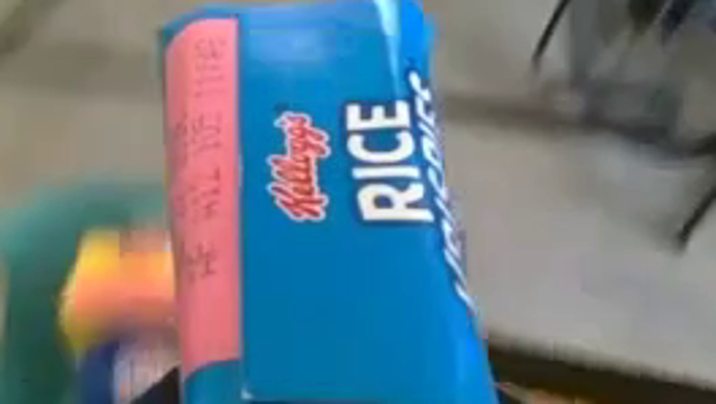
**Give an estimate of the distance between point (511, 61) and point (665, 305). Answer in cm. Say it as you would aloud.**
seventy-six centimetres

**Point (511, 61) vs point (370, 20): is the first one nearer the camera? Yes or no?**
no

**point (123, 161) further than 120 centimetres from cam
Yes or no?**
yes

